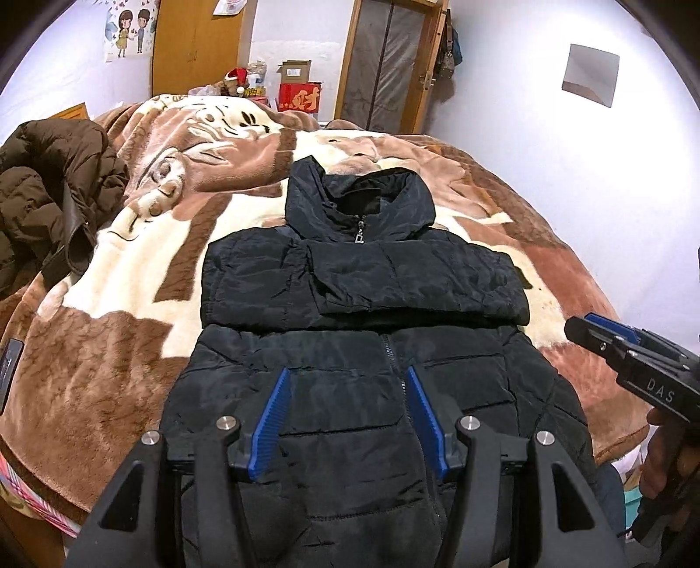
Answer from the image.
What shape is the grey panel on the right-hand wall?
It is a four-sided, roughly square shape.
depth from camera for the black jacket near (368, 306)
32.8 cm or so.
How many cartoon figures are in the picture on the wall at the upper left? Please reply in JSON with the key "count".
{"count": 2}
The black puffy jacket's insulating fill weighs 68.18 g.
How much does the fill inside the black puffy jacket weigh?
It weighs 68.18 g.
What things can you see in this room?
I can see a black puffy jacket laid on a brown and cream blanket, a dark brown coat, a door, some boxes, a wall picture and parts of grippers.
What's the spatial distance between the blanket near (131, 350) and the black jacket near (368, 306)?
My estimate is 33.0 cm.
